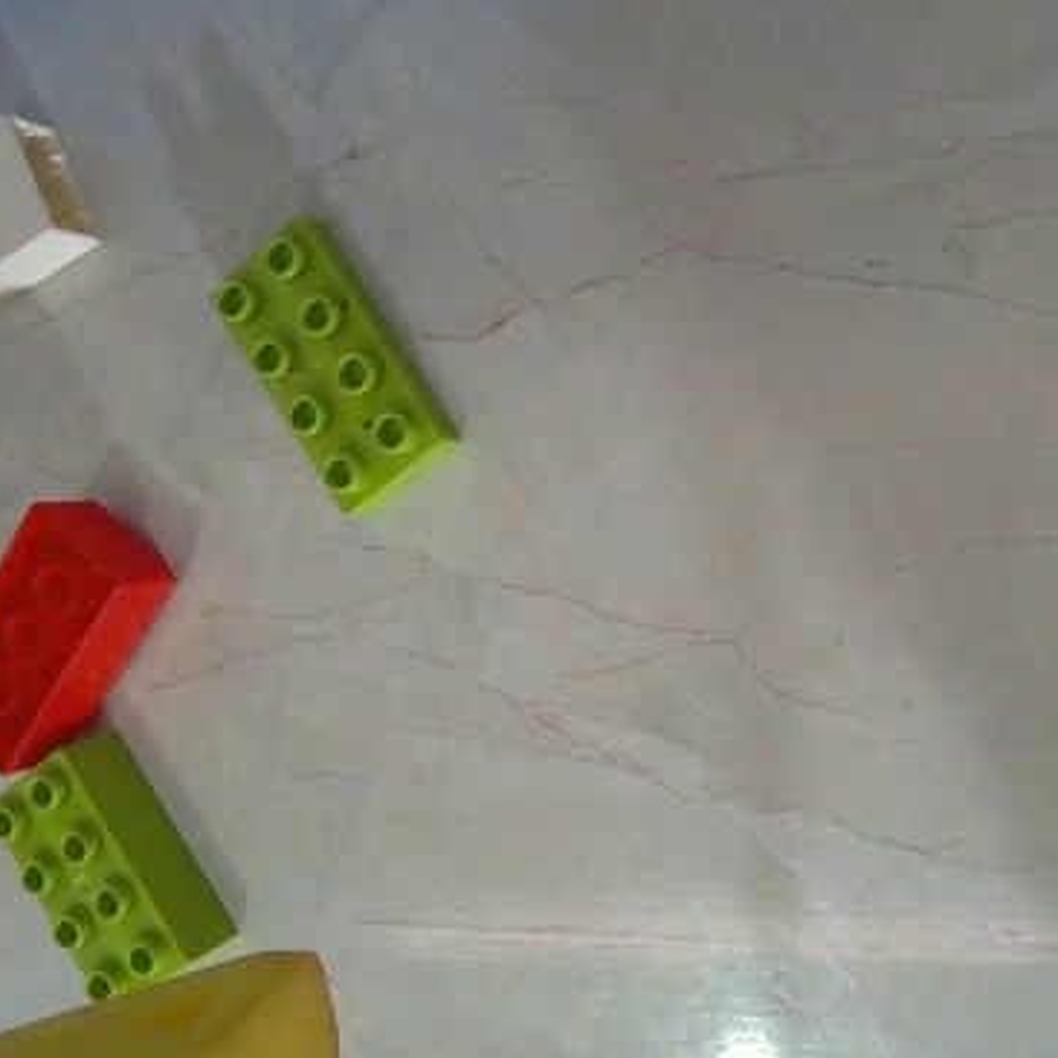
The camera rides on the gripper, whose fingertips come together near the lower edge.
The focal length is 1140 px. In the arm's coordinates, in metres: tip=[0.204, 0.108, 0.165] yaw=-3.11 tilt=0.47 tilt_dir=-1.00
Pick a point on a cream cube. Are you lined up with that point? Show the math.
Cream cube: pixel (1, 207)
Going straight down, the gripper lands at: (895, 700)
Offset right in the picture ≈ -0.211 m
Offset up in the picture ≈ 0.118 m
Picture right, in the arm's axes = (cos(yaw), sin(yaw)) = (cos(-3.11), sin(-3.11)) = (-1.000, -0.032)
Picture up, in the arm's axes = (-sin(yaw), cos(yaw)) = (0.032, -1.000)
Move = offset right * picture right + offset up * picture up = -0.211 * (-1.000, -0.032) + 0.118 * (0.032, -1.000) = (0.215, -0.111) m
New position = tip + move = (0.204, 0.108) + (0.215, -0.111) = (0.419, -0.003) m
Distance to move = sqrt(0.215^2 + (-0.111)^2) = 0.242 m
Lined up (within 0.02 m)? 0.242 >= 0.02, so no
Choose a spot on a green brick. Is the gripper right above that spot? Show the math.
Green brick: pixel (334, 363)
Going straight down, the gripper lands at: (895, 700)
Offset right in the picture ≈ -0.125 m
Offset up in the picture ≈ 0.076 m
Picture right, in the arm's axes = (cos(yaw), sin(yaw)) = (cos(-3.11), sin(-3.11)) = (-1.000, -0.032)
Picture up, in the arm's axes = (-sin(yaw), cos(yaw)) = (0.032, -1.000)
Move = offset right * picture right + offset up * picture up = -0.125 * (-1.000, -0.032) + 0.076 * (0.032, -1.000) = (0.127, -0.072) m
New position = tip + move = (0.204, 0.108) + (0.127, -0.072) = (0.331, 0.036) m
Distance to move = sqrt(0.127^2 + (-0.072)^2) = 0.146 m
Lined up (within 0.02 m)? 0.146 >= 0.02, so no
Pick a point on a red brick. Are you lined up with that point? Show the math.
Red brick: pixel (50, 633)
Going straight down, the gripper lands at: (895, 700)
Offset right in the picture ≈ -0.201 m
Offset up in the picture ≈ 0.013 m
Picture right, in the arm's axes = (cos(yaw), sin(yaw)) = (cos(-3.11), sin(-3.11)) = (-1.000, -0.032)
Picture up, in the arm's axes = (-sin(yaw), cos(yaw)) = (0.032, -1.000)
Move = offset right * picture right + offset up * picture up = -0.201 * (-1.000, -0.032) + 0.013 * (0.032, -1.000) = (0.201, -0.007) m
New position = tip + move = (0.204, 0.108) + (0.201, -0.007) = (0.405, 0.101) m
Distance to move = sqrt(0.201^2 + (-0.007)^2) = 0.201 m
Lined up (within 0.02 m)? 0.201 >= 0.02, so no
